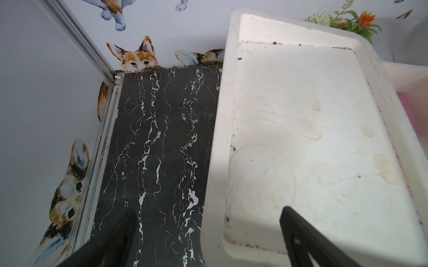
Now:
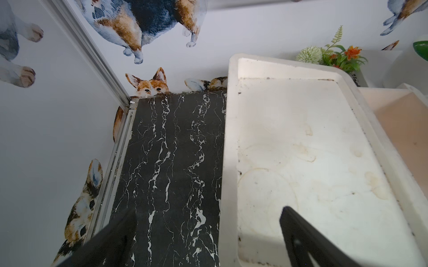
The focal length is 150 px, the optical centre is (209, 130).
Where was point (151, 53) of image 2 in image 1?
[134, 17]
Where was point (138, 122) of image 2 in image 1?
[124, 100]
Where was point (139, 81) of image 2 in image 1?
[123, 53]
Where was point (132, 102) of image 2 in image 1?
[117, 77]
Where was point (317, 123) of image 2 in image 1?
[325, 98]
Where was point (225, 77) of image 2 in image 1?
[220, 50]
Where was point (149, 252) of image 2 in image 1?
[140, 233]
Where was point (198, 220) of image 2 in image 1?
[190, 201]
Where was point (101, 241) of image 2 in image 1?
on the gripper
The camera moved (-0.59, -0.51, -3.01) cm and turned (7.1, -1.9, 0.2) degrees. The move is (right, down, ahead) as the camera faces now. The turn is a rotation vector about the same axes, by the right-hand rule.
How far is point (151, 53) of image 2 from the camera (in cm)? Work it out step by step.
Same point in image 1: (134, 17)
Lens distortion: small, but non-square pixels can throw off triangulation
Estimated depth ≈ 48.6 cm
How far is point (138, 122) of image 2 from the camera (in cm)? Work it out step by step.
Same point in image 1: (124, 100)
Lens distortion: small
Without the rotation = (124, 100) rotated by (-7.1, 1.9, -0.2) degrees = (132, 120)
Disparity in x = 132 − 138 = -6 px, too small to triangulate
Estimated depth ≈ 53.9 cm
